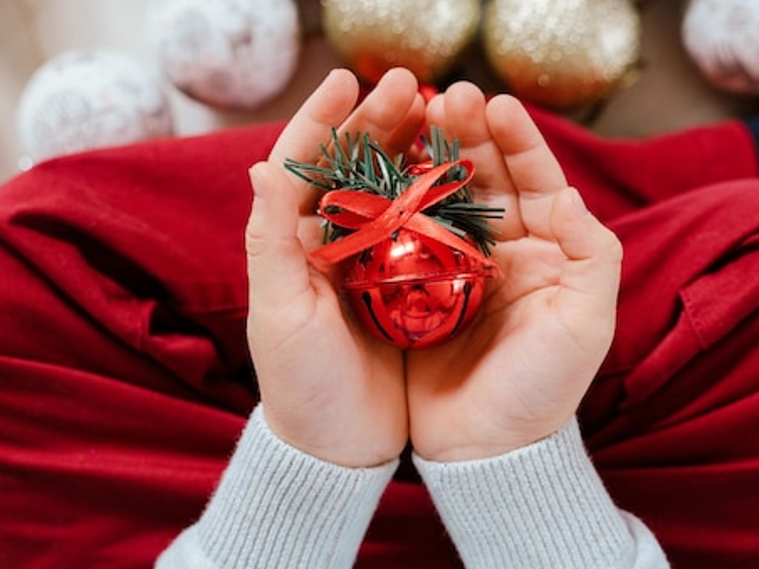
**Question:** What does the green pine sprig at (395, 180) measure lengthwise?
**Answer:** roughly 8.2 cm

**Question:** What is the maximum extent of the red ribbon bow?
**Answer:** roughly 6.2 cm

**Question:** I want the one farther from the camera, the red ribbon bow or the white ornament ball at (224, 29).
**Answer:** the white ornament ball

